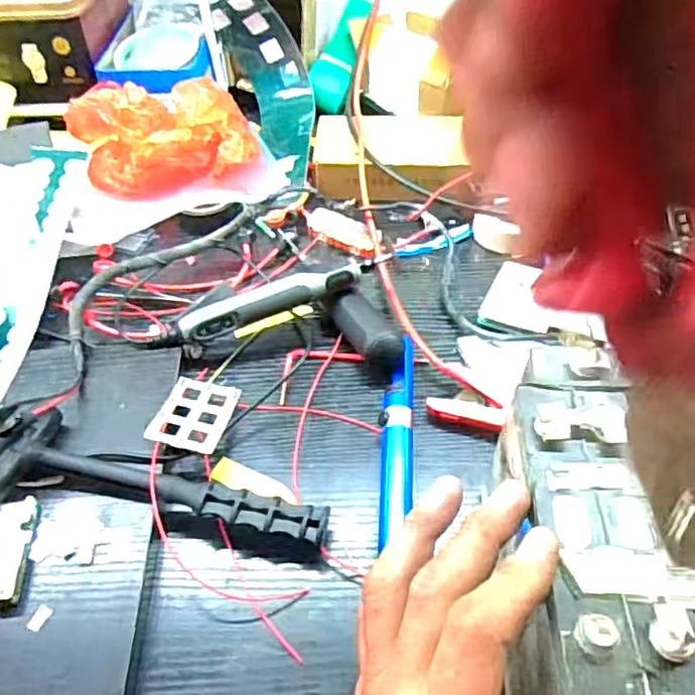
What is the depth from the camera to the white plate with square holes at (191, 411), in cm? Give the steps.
Edge pixels: (144, 437), (240, 391)
Real size across the view ≈ 7.1 cm
Size in pixels = sqrt((240 - 144)^2 + (437 - 391)^2) = 106 px
Focal length ≈ 640 px
Distance = focal length * real size / size in pixels = 640 * 7.1 / 106 = 42.9 cm
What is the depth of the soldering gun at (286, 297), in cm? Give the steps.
Edge pixels: (152, 341), (399, 362)
Real size across the view ≈ 18.1 cm
Size in pixels = sqrt((399 - 152)^2 + (362 - 341)^2) = 248 px
Distance = focal length * real size / size in pixels = 640 * 18.1 / 248 = 46.7 cm
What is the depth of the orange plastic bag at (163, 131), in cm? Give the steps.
Edge pixels: (68, 131), (253, 131)
Real size across the view ≈ 16.8 cm
Size in pixels = 253 - 68 = 185 px
Distance = focal length * real size / size in pixels = 640 * 16.8 / 185 = 58.1 cm
